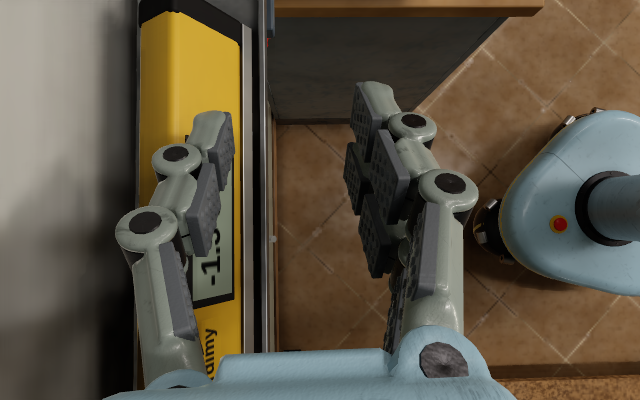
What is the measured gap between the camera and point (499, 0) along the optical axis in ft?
1.688

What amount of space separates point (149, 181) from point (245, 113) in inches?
2.49

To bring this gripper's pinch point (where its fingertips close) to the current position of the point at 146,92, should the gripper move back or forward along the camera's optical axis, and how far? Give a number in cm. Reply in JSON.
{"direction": "forward", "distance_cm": 3.5}

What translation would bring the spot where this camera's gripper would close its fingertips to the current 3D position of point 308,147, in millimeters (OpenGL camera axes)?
(-27, 150, -1079)

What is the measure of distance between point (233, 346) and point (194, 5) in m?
0.169

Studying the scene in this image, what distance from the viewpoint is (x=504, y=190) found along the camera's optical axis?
123.8cm

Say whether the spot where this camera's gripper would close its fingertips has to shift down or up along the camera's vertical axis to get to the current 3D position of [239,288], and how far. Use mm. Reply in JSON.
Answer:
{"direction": "down", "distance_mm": 68}

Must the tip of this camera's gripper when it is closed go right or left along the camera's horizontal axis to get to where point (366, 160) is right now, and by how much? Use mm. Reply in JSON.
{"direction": "right", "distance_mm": 27}

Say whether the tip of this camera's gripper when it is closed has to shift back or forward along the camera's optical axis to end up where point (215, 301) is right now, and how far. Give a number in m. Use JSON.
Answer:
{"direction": "forward", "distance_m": 0.038}

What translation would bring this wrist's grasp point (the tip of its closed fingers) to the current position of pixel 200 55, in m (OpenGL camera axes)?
(-0.047, 0.049, -0.038)

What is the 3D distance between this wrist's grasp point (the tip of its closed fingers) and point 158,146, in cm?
6.9

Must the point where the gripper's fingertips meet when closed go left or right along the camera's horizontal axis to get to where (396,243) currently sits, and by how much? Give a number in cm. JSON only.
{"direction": "right", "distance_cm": 3.5}

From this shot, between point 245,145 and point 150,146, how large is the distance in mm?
49

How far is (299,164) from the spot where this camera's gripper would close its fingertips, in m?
1.082

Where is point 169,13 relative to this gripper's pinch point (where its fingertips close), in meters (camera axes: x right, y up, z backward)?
(-0.058, 0.064, -0.028)

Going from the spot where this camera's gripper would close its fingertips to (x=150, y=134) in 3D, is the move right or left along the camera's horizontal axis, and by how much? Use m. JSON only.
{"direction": "left", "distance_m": 0.068}

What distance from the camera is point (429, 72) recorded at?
781mm

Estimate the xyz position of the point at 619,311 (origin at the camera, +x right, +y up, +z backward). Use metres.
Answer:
(0.985, -0.367, -1.235)

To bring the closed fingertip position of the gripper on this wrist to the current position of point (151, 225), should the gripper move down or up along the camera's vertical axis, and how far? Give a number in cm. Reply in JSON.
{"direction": "down", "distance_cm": 2.8}

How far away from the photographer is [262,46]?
22.2 cm
